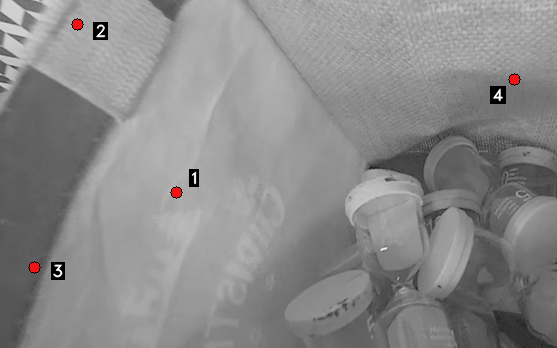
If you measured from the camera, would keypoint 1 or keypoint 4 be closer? Keypoint 1 sits closer.
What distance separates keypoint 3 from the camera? About 13.7 cm from the camera.
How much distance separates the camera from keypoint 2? I'd estimate 14.1 cm.
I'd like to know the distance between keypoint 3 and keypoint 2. I get 6.3 cm.
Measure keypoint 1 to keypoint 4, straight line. I get 16.3 cm.
